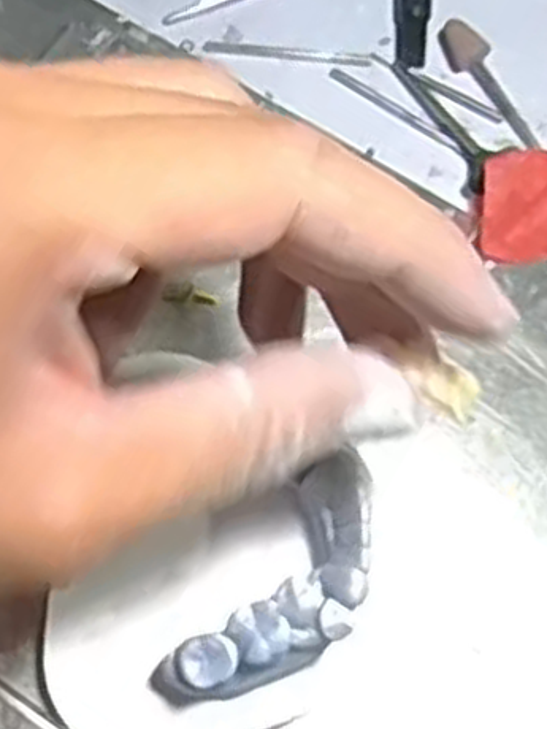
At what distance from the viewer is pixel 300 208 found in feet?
0.51

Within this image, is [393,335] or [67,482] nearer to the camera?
[67,482]

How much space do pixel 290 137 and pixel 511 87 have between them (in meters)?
0.16

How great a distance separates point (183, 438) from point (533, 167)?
5.49 inches

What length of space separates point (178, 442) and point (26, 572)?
0.095 ft

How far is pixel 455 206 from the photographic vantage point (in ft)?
0.92

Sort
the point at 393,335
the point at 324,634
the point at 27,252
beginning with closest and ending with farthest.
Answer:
the point at 27,252
the point at 393,335
the point at 324,634

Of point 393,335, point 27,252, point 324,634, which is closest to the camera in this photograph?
point 27,252

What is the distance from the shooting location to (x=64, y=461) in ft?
0.52

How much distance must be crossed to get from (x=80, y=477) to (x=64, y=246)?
3.6 cm

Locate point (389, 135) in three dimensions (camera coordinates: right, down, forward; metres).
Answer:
(0.030, -0.059, 0.287)

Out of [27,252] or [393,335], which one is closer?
[27,252]

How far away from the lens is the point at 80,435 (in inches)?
6.31

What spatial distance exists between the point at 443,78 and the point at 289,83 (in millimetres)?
41

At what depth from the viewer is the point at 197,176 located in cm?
14.7

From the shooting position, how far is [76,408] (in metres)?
0.16

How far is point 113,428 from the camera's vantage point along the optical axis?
0.16 meters

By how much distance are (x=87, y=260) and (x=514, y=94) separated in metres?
0.18

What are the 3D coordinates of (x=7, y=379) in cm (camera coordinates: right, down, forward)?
(-3.6, 0.2, 15.0)

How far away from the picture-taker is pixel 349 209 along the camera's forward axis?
158mm

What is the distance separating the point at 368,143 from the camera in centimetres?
28.5

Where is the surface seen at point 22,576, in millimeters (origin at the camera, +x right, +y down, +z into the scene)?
(-36, 30, 162)
